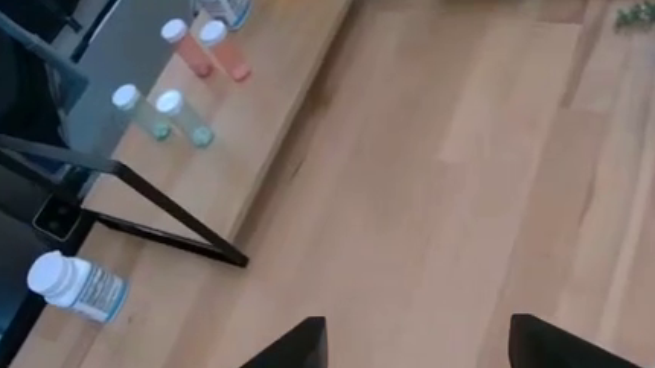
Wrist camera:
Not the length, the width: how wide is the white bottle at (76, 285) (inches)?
Roughly 1.9 inches

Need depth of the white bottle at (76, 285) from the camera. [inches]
Roughly 18.3 inches

